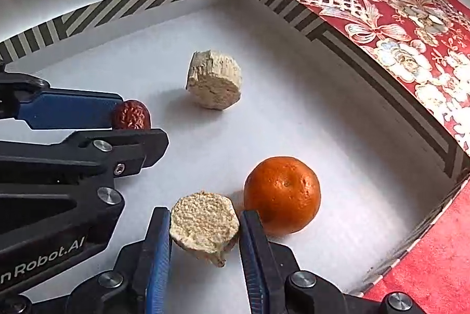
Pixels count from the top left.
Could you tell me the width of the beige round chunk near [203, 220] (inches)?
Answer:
For the beige round chunk near [203, 220], the width is 1 in.
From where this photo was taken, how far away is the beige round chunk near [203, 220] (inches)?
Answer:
The beige round chunk near [203, 220] is at a depth of 4 in.
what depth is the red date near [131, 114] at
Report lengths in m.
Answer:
Along the camera's viewing axis, the red date near [131, 114] is 0.15 m out.
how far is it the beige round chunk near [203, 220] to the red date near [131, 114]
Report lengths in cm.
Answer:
The vector from the beige round chunk near [203, 220] to the red date near [131, 114] has a length of 6 cm.
